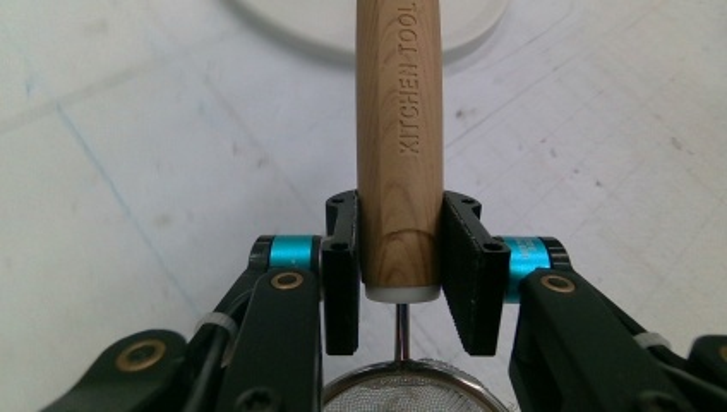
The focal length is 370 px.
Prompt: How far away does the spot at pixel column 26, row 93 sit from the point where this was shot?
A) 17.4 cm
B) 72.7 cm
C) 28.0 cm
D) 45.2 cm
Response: A

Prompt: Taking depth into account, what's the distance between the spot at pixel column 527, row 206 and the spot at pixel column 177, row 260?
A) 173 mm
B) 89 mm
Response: A

